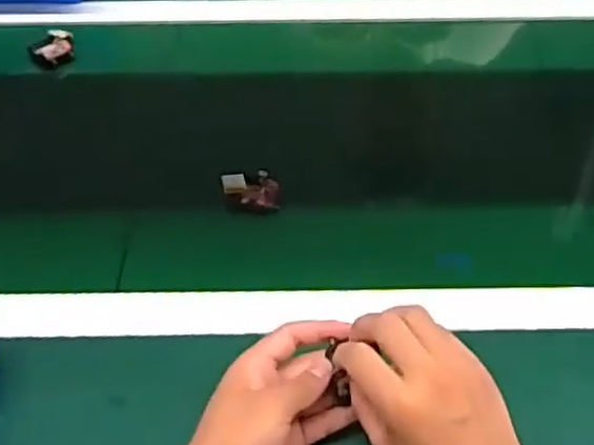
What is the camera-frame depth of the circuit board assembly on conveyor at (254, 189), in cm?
65.0
